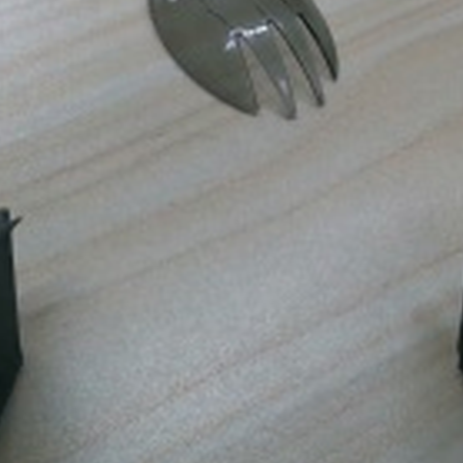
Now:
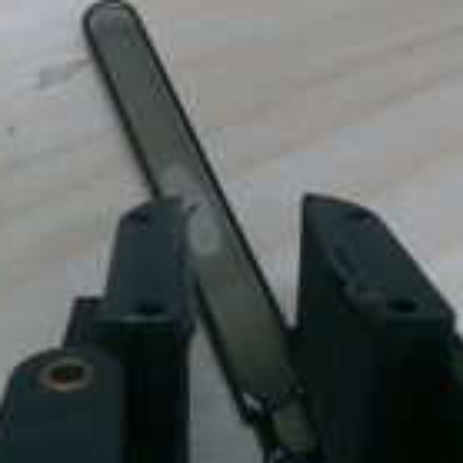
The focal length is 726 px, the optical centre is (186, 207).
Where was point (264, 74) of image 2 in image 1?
out of view
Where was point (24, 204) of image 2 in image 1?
out of view
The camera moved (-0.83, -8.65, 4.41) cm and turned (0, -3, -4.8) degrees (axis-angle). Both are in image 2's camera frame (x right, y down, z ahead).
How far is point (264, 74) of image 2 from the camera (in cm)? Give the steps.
Match in image 1: out of view, so can't triangulate
Depth ≈ 13.9 cm
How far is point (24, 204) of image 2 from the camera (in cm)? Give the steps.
Match in image 1: out of view, so can't triangulate
Depth ≈ 12.4 cm
